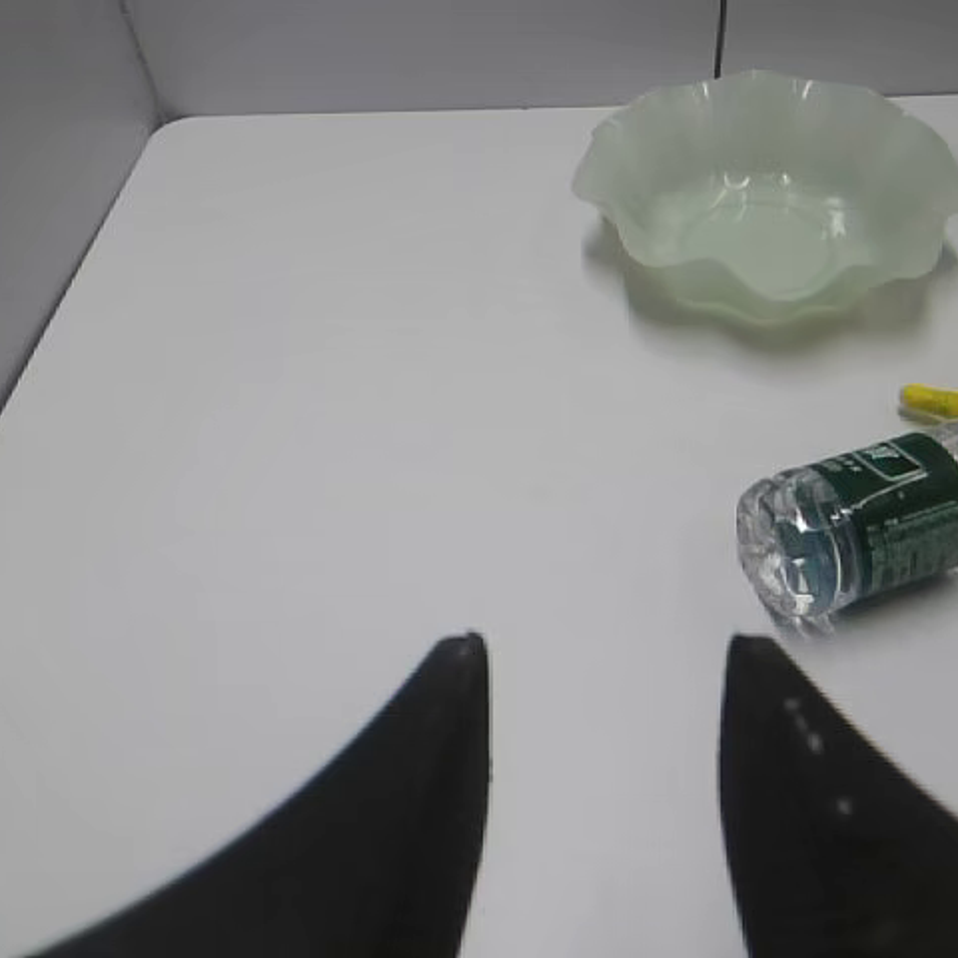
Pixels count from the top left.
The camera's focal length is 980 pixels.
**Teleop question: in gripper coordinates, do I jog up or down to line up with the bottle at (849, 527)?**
It's down.

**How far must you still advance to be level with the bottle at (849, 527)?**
Around 23 centimetres forward.

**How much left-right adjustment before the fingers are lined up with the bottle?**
About 9 centimetres to the right, I think.

